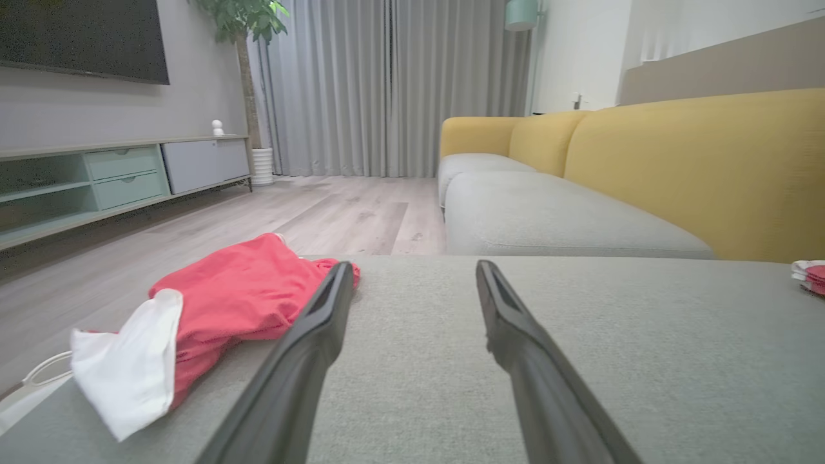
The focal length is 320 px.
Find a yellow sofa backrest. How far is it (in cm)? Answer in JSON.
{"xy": [711, 160], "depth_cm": 75.5}
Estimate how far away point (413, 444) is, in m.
0.208
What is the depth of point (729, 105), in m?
0.744
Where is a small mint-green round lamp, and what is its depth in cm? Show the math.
Location: (525, 20)
Opposite edges: (506, 15), (537, 15)
Size in the image = 537 - 506 = 31 px
Actual size ≈ 27.7 cm
Distance = focal length · actual size / size in the image = 320 · 27.7 / 31 = 285.9 cm
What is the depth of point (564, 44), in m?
2.422
